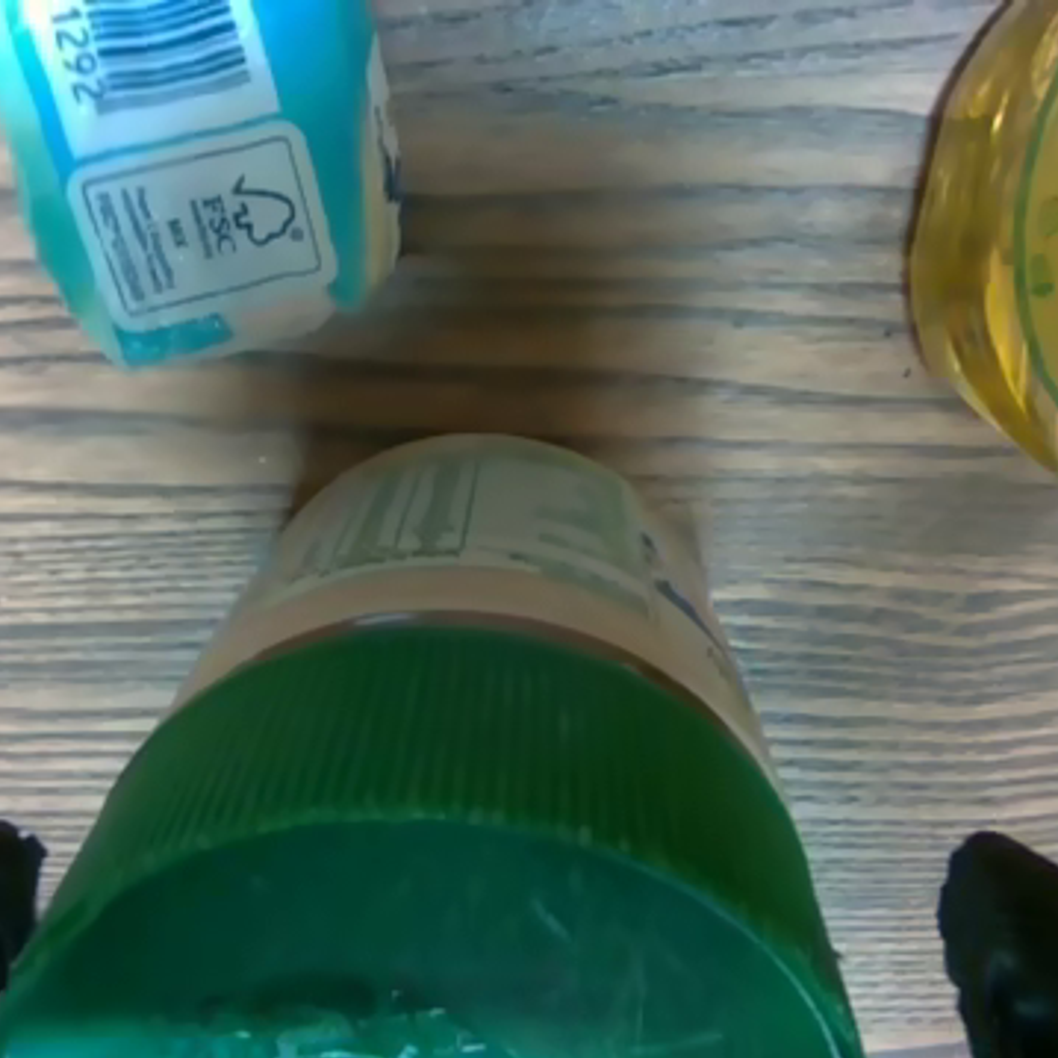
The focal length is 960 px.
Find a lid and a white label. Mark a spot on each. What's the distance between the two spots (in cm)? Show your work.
Lid: at (443, 853), depth ~ 6.0 cm
White label: at (201, 216), depth ~ 7.5 cm
Gap in the image plane ~ 4.9 cm
Depth gap = 7.5 - 6.0 = 1.5 cm
Straight-line distance = sqrt(gap in the image plane**2 + depth gap**2) = sqrt(4.9**2 + 1.5**2) = 5.1 cm
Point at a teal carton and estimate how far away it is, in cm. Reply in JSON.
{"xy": [187, 107], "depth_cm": 7.3}
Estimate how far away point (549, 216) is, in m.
0.126
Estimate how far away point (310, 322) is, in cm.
8.1
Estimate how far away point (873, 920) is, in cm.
16.7
